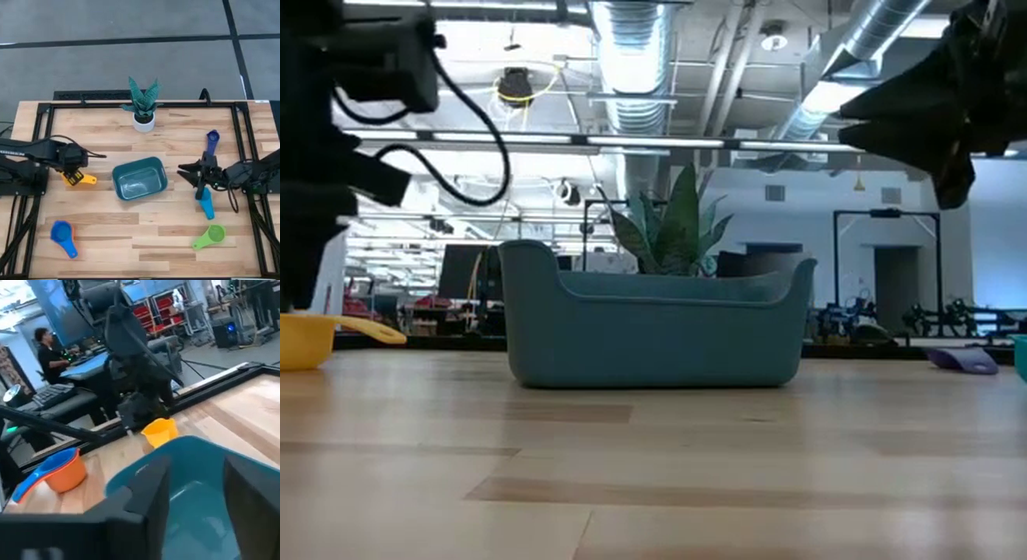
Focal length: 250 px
How far is the basket located at (194, 447) beyond where the jaws currently end, along the gripper axis (millimetres)? Answer: 236 mm
